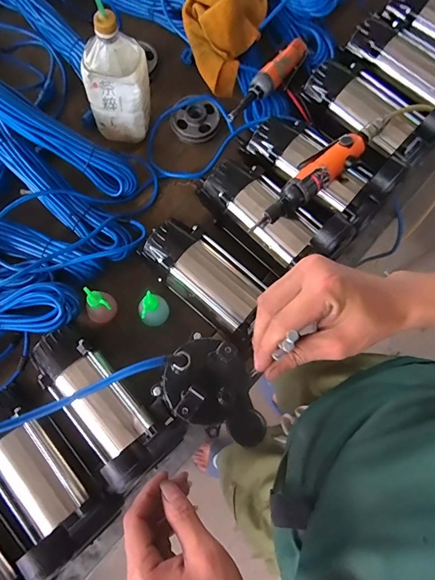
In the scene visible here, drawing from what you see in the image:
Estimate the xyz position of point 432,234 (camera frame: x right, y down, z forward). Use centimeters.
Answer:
(90.5, -22.8, 170.8)

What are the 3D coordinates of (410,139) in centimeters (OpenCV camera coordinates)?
(30.0, -23.4, 63.7)

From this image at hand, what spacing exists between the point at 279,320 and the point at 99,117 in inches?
21.33

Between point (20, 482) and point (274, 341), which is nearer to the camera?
point (274, 341)

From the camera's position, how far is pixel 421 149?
0.65 m

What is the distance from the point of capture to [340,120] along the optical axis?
2.255 feet

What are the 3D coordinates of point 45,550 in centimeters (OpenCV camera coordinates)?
(-18.6, 28.1, 37.2)

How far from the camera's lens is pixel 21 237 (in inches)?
23.31

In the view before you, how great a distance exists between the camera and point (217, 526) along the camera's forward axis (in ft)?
3.76

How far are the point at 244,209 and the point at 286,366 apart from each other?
13.94 inches

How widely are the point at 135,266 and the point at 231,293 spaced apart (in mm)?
194

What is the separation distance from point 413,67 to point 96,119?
551 millimetres

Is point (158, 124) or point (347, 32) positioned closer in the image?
point (158, 124)

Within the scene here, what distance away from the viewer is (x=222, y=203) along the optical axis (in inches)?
23.91

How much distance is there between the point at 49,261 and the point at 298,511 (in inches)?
19.20

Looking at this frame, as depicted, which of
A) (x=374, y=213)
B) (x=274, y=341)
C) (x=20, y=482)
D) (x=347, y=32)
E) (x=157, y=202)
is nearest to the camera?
(x=274, y=341)

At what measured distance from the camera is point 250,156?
0.65m

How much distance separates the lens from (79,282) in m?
0.59

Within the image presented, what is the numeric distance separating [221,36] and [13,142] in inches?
15.85

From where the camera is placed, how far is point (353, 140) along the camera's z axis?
0.58 meters

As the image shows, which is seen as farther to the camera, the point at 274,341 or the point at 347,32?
the point at 347,32

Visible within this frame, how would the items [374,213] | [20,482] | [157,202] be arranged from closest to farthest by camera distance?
[20,482] → [374,213] → [157,202]

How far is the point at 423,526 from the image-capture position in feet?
0.87
